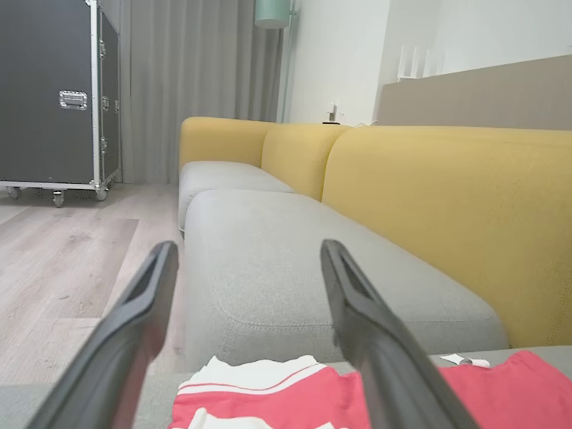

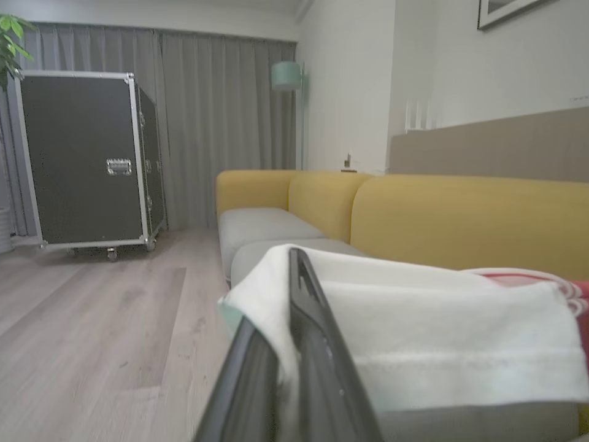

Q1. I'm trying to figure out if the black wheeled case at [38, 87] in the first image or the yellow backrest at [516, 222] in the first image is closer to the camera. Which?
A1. the yellow backrest

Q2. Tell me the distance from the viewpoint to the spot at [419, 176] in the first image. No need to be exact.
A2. about 1.1 metres

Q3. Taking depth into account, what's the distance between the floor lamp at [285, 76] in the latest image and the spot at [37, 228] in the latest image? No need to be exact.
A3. about 2.3 metres

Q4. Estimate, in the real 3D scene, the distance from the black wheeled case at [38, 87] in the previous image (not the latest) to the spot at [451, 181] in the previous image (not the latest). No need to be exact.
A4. about 2.3 metres

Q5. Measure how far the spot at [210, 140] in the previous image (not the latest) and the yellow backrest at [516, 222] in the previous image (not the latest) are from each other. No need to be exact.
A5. about 2.2 metres

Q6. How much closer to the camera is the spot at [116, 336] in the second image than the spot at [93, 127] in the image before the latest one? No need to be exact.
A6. 1.0 metres

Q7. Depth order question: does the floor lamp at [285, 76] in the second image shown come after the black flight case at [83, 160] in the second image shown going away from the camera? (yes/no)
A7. yes

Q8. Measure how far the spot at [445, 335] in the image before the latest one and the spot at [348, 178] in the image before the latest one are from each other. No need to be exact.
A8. about 0.9 metres

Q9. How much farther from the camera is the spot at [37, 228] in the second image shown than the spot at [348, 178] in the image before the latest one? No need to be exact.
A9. 0.5 metres

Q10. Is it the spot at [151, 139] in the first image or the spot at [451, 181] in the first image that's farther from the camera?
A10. the spot at [151, 139] in the first image

